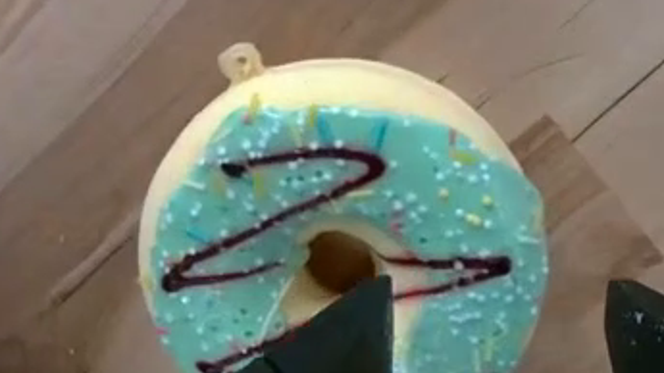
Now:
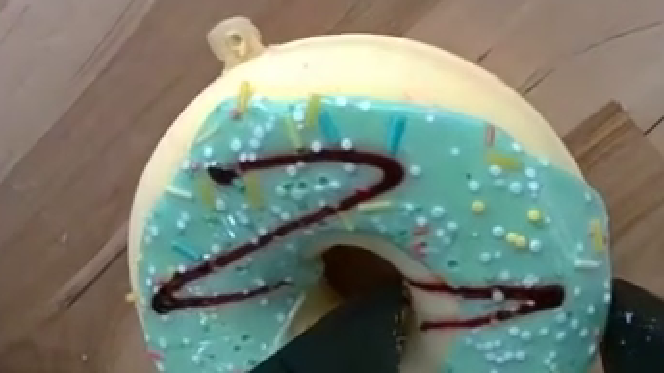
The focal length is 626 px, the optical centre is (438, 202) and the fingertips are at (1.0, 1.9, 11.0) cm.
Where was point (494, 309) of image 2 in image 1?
[456, 277]
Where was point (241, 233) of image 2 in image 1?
[246, 219]
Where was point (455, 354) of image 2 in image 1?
[423, 318]
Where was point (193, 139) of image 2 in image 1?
[208, 140]
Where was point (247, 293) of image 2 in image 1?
[247, 271]
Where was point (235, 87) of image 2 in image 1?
[247, 98]
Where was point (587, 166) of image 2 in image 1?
[528, 168]
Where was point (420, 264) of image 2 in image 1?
[396, 242]
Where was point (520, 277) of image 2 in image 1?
[476, 250]
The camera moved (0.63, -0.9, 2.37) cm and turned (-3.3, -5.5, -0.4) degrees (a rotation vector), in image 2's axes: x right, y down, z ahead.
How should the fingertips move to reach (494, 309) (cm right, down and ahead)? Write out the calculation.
Match in image 1: (456, 277)
Lens distortion: small
With the camera's turn undone = (456, 277) rotated by (3.3, 5.5, 0.4) degrees = (516, 241)
Disparity in y = 241 − 309 = -68 px
Pixels from centre = 241 − 202 = 39 px
Depth = (focal length × move down − pixels from centre × move ahead) / disparity = (626 × (-0.9) − 39 × 2.37) / (-68) = (-563.4 − 92.43) / (-68) = -655.83 / (-68) = 9.6 cm
Right of the camera = (x − centre x) × depth / focal length = (494 − 438) × 9.6 / 626 = 0.9 cm
Down from the camera = (y − centre y) × depth / focal length = (309 − 202) × 9.6 / 626 = 1.6 cm
Offset = (right, down, depth) − fingertips = (0.9, 1.6, 9.6) − (1.0, 1.9, 11.0) = (-0.1, -0.3, -1.4) cm
Between the fingers? yes
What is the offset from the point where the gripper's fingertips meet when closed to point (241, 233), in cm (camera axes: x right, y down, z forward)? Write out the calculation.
Match in image 1: (246, 219)
Lens distortion: small
With the camera's turn undone = (246, 219) rotated by (3.3, 5.5, 0.4) degrees = (310, 182)
Disparity in x = 310 − 241 = 69 px
Pixels from centre = 310 − 438 = -128 px
Depth = (focal length × move right − pixels from centre × move ahead) / disparity = (626 × 0.63 − (-128) × 2.37) / 69 = (394.38 − (-303.36)) / 69 = 697.74 / 69 = 10.1 cm
Right of the camera = (x − centre x) × depth / focal length = (241 − 438) × 10.1 / 626 = -3.2 cm
Down from the camera = (y − centre y) × depth / focal length = (233 − 202) × 10.1 / 626 = 0.5 cm
Offset = (right, down, depth) − fingertips = (-3.2, 0.5, 10.1) − (1.0, 1.9, 11.0) = (-4.2, -1.4, -0.9) cm
Between the fingers? maybe
